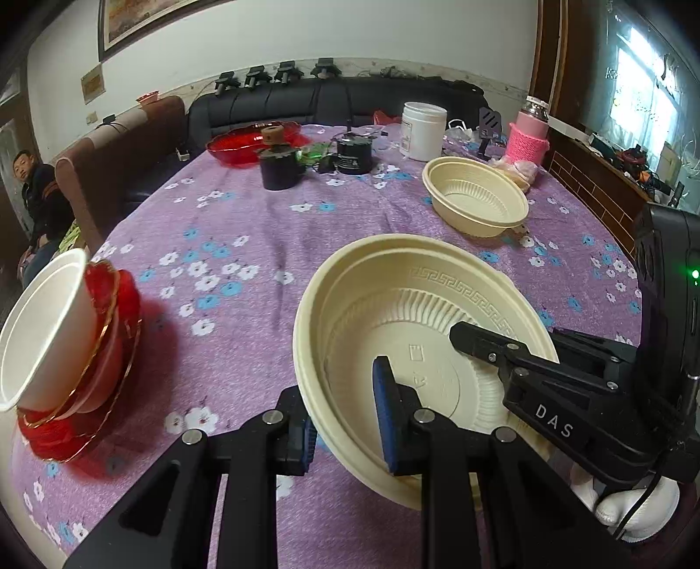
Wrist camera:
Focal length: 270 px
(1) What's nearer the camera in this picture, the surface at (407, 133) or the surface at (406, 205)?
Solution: the surface at (406, 205)
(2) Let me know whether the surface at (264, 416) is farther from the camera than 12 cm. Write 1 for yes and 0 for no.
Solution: 0
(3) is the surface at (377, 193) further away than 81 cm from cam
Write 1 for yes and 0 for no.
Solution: 0
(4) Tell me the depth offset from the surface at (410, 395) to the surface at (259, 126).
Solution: 41.7 cm
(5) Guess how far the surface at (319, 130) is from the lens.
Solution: 55.2 cm
